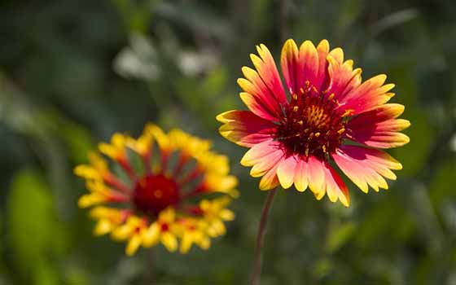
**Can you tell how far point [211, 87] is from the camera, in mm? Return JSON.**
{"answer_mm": 493}

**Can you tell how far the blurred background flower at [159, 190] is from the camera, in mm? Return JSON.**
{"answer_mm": 392}

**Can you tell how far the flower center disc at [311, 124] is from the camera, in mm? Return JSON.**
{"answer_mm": 334}

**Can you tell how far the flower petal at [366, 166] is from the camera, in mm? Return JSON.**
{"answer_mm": 321}

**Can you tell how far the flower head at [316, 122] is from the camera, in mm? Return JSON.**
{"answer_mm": 335}

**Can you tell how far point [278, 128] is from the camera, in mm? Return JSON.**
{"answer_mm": 333}

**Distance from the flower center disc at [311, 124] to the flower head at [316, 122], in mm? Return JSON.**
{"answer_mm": 3}

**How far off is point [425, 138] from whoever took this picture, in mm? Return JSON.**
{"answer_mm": 462}

